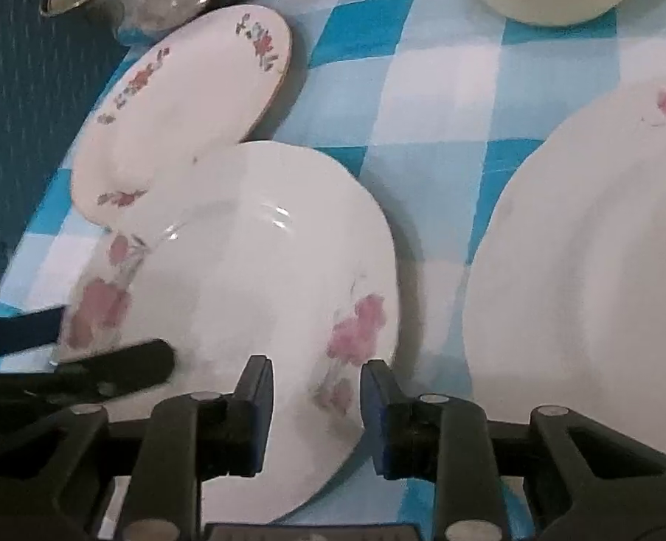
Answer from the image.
(1) Along the viewing direction, how far away is the spot at pixel 538,473? In cm, please. A rough figure will do.
Solution: I'd say 8 centimetres.
(2) Could you figure out which of the spot at pixel 455,142 and the spot at pixel 360,460 is farther away?
Solution: I think the spot at pixel 455,142.
(3) Find the distance between the spot at pixel 258,232 and the camera. In cm, please. A rough figure will do.
Solution: The spot at pixel 258,232 sits about 23 centimetres away.
(4) I'm trying to figure out if the spot at pixel 293,133 or the spot at pixel 439,304 is closer to the camera. Which?
Solution: Pretty sure it's the spot at pixel 439,304.
(5) Kindly provide the distance between the spot at pixel 360,460 and the spot at pixel 436,232. In cm, please. A rough figure will do.
Solution: Straight line: 9 centimetres.
(6) distance from camera to the spot at pixel 436,232? In cm, please. A rough figure will do.
Solution: That's 21 centimetres.
